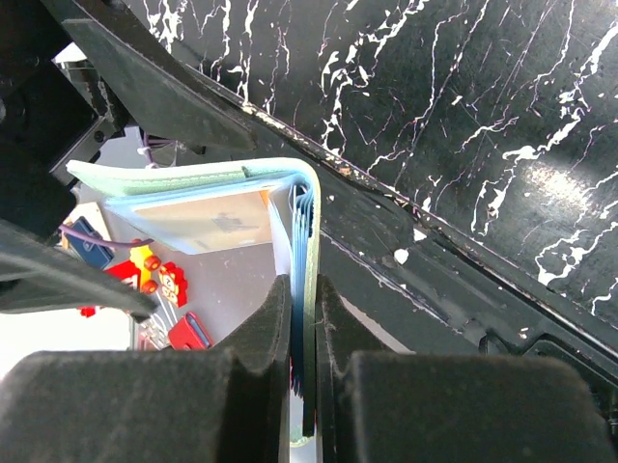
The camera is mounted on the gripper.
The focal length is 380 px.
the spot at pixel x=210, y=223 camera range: 14.9 centimetres
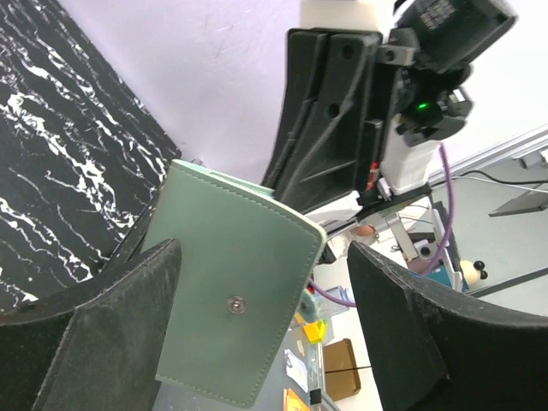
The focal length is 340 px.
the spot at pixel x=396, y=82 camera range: 20.5 centimetres
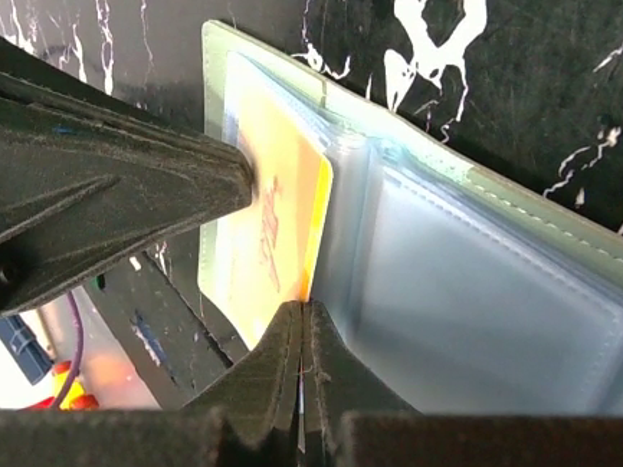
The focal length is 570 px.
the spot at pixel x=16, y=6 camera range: 33.1 centimetres
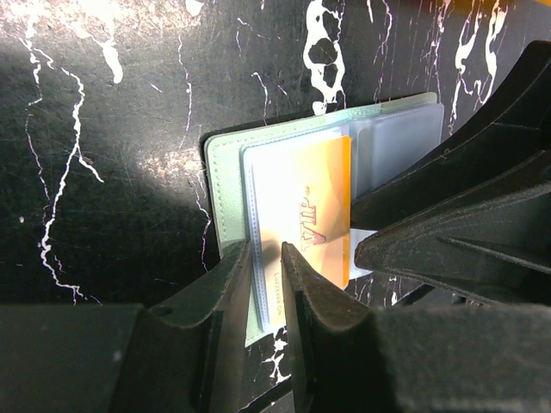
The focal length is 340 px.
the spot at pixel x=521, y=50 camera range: 26.8 centimetres
